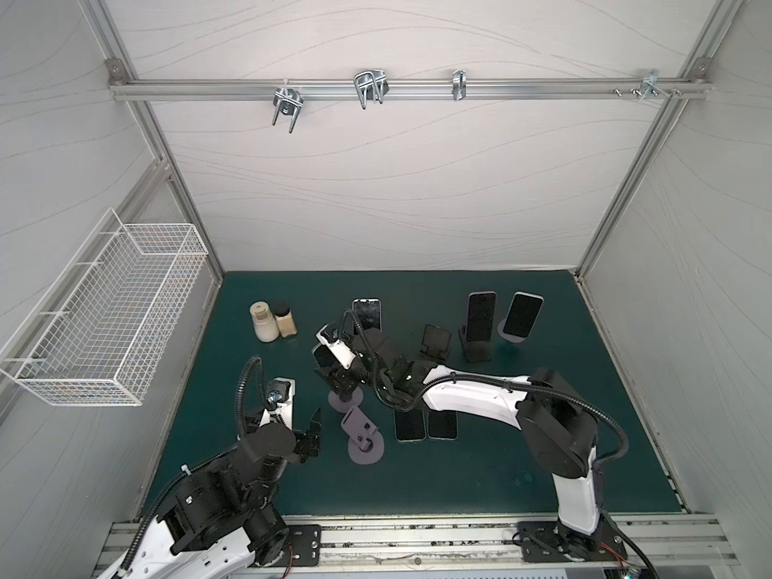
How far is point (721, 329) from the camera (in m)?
0.773
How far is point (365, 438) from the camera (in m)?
0.833
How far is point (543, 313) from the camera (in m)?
0.971
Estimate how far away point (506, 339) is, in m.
1.081
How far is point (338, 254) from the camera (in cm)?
121.3
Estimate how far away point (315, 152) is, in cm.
95.9
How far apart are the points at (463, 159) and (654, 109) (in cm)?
44.8
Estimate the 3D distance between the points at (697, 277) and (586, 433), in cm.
55.9
